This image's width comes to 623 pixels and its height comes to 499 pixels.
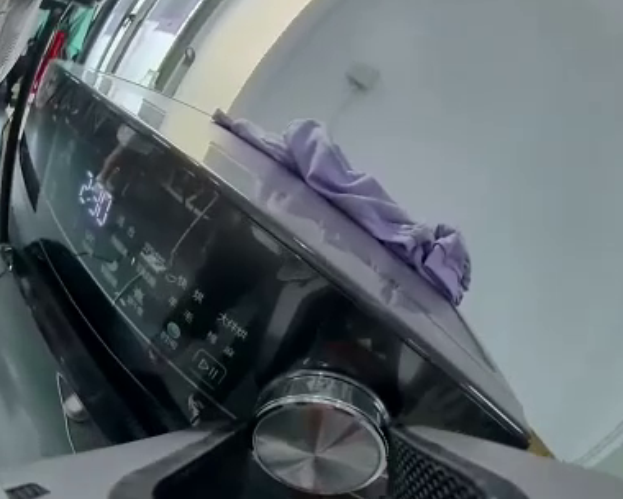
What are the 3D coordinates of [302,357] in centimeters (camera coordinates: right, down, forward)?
(-0.4, 4.7, 10.1)

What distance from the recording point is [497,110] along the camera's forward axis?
0.636 meters

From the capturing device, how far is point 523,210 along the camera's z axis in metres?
0.638

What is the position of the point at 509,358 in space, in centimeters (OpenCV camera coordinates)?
(70.9, 35.9, 67.6)

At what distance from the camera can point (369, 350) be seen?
3.82 inches

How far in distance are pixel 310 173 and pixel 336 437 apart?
0.320 metres

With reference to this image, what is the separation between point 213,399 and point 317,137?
14.28 inches

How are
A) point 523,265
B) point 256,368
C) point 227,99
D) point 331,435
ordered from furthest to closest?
point 227,99 > point 523,265 > point 256,368 > point 331,435

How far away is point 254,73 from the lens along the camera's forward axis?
86.0 centimetres

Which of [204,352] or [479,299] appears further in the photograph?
[479,299]

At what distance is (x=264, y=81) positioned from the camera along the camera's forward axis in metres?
0.854

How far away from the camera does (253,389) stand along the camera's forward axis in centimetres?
10.8

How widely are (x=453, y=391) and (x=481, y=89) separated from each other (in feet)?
3.033

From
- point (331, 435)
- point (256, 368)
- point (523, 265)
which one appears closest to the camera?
point (331, 435)

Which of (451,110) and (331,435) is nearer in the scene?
(331,435)

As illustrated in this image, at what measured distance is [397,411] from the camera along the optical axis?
0.093 m

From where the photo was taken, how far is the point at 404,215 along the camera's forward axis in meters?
0.336

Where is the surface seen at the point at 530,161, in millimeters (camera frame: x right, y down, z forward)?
(664, -305, 617)

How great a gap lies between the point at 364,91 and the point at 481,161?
425 mm

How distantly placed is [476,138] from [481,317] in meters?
0.573

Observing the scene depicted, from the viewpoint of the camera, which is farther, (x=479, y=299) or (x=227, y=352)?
(x=479, y=299)

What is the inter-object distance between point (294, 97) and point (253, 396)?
0.943 m

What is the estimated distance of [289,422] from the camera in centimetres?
8.7
